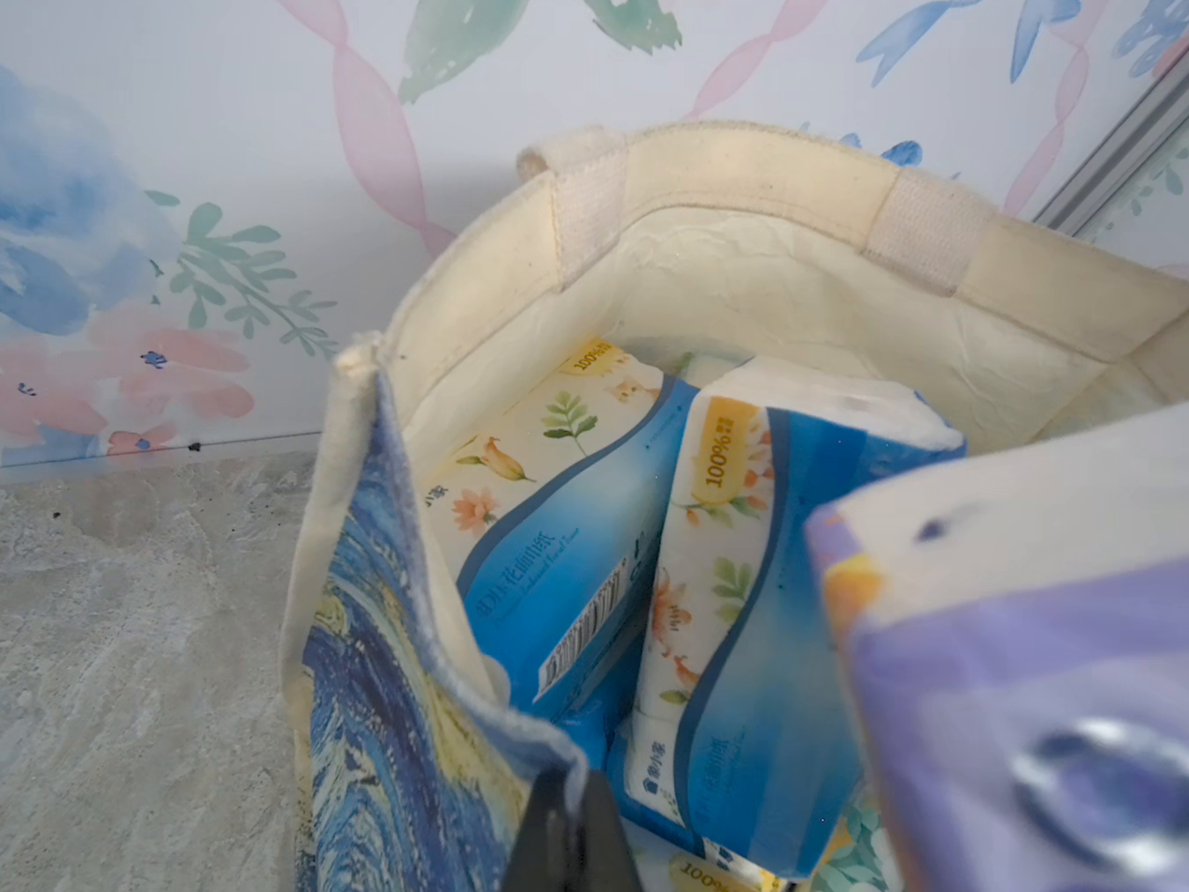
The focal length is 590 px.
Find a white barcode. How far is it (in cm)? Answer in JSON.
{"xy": [587, 624], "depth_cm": 16.7}
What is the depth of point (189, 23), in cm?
24.7
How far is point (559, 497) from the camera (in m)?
0.178
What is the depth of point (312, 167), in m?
0.305
